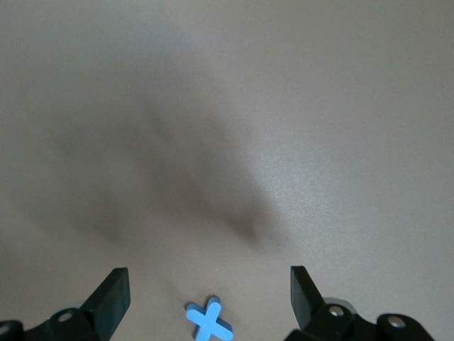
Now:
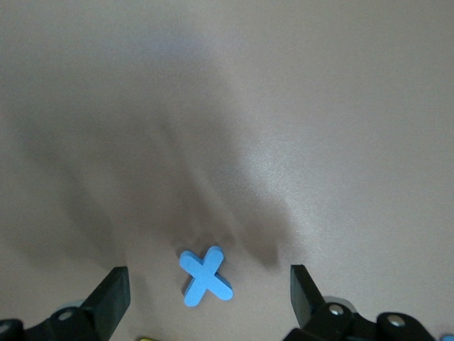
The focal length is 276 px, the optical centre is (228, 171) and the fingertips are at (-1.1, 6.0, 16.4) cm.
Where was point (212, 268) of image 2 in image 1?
[214, 316]
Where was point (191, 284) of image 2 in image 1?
[198, 331]
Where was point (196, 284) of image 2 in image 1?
[202, 331]
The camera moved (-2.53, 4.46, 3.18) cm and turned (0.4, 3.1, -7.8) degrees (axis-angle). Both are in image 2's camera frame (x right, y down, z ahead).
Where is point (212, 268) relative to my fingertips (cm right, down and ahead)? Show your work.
In image 1: (214, 316)
Lens distortion: small
With the camera's turn undone = (214, 316) rotated by (-0.4, -3.1, 7.8) degrees = (179, 315)
Shift in y = 315 - 268 = 47 px
Pixels from centre = 315 - 171 = 144 px
Depth = (focal length * move down - pixels from centre * move ahead) / shift = (276 * 4.46 - 144 * 3.18) / 47 = (1230.96 - 457.92) / 47 = 773.04 / 47 = 16.4 cm
Right of the camera = (x - centre x) * depth / focal length = (212 - 228) * 16.4 / 276 = -1.0 cm
Down from the camera = (y - centre y) * depth / focal length = (268 - 171) * 16.4 / 276 = 5.8 cm
From the fingertips = (right, down, depth) - fingertips = (-1.0, 5.8, 16.4) - (-1.1, 6.0, 16.4) = (0.1, -0.2, 0.0) cm
Is that point where the fingertips would close? yes
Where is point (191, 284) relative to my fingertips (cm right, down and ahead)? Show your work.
In image 1: (198, 331)
Lens distortion: small
With the camera's turn undone = (198, 331) rotated by (-0.4, -3.1, 7.8) degrees = (161, 328)
Shift in y = 328 - 284 = 44 px
Pixels from centre = 328 - 171 = 157 px
Depth = (focal length * move down - pixels from centre * move ahead) / shift = (276 * 4.46 - 157 * 3.18) / 44 = (1230.96 - 499.26) / 44 = 731.7 / 44 = 16.6 cm
Right of the camera = (x - centre x) * depth / focal length = (191 - 228) * 16.6 / 276 = -2.2 cm
Down from the camera = (y - centre y) * depth / focal length = (284 - 171) * 16.6 / 276 = 6.8 cm
From the fingertips = (right, down, depth) - fingertips = (-2.2, 6.8, 16.6) - (-1.1, 6.0, 16.4) = (-1.1, 0.8, 0.2) cm
Is that point where the fingertips would close? yes
